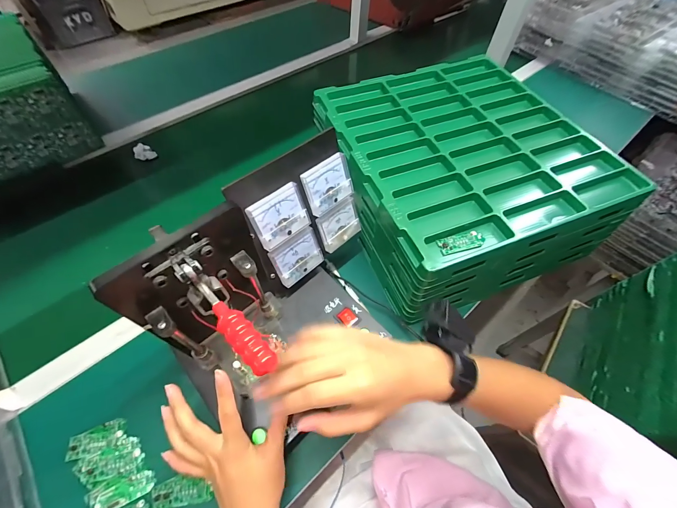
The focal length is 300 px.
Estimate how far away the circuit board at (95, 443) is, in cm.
36.1
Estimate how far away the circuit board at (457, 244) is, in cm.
37.2
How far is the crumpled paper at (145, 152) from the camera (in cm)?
63.8
